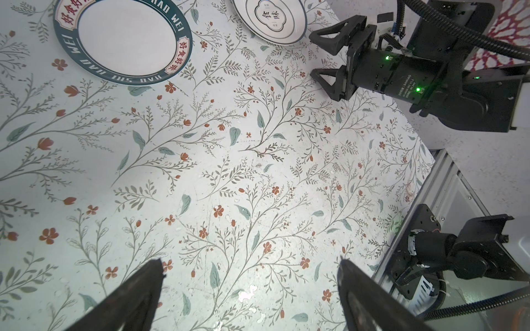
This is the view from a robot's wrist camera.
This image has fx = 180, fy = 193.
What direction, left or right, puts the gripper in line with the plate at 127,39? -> Left.
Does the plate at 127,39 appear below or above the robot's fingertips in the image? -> Above.
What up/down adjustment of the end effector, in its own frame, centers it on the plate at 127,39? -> Up by 12.2 centimetres.
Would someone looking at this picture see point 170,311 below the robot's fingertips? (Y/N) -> Y.
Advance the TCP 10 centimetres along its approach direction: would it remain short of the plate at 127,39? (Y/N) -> Y.
